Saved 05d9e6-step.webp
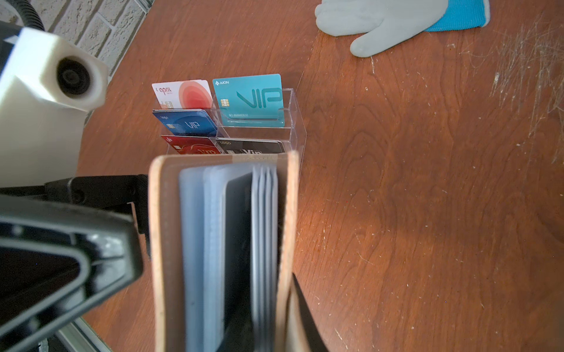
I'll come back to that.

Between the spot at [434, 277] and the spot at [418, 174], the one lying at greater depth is the spot at [418, 174].
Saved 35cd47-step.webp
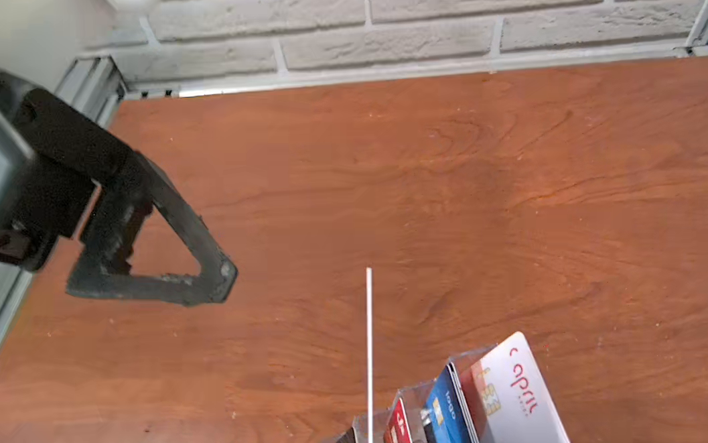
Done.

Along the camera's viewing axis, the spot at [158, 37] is 23 inches out.
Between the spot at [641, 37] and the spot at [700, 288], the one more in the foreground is the spot at [700, 288].
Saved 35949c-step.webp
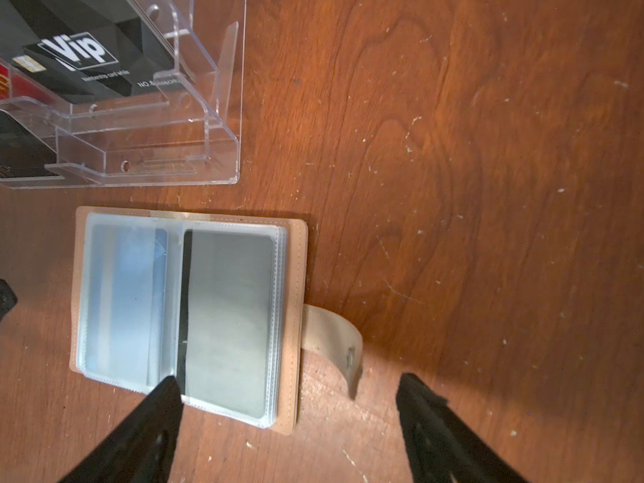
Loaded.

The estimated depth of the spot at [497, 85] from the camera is 5 inches.
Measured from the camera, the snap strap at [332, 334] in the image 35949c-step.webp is 6 inches away.
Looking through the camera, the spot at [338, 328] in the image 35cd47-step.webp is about 13 inches away.
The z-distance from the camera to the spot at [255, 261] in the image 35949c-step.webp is 5 inches.
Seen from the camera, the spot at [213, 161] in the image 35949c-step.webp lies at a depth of 6 inches.
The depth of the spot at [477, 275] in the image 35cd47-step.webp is 14 inches.
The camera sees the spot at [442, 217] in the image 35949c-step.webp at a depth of 5 inches.
